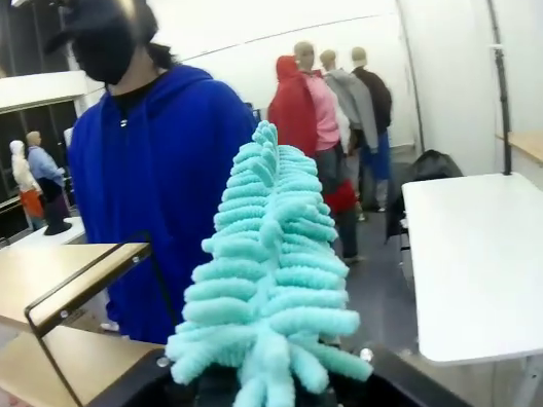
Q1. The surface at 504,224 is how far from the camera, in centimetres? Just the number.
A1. 101.0

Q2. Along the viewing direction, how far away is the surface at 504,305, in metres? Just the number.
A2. 0.673

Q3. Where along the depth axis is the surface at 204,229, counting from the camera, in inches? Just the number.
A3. 27.5

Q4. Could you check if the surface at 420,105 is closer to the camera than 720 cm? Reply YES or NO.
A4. YES

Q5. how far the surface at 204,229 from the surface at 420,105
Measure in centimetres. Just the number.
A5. 333.9

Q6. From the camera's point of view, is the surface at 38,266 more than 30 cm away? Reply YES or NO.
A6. YES

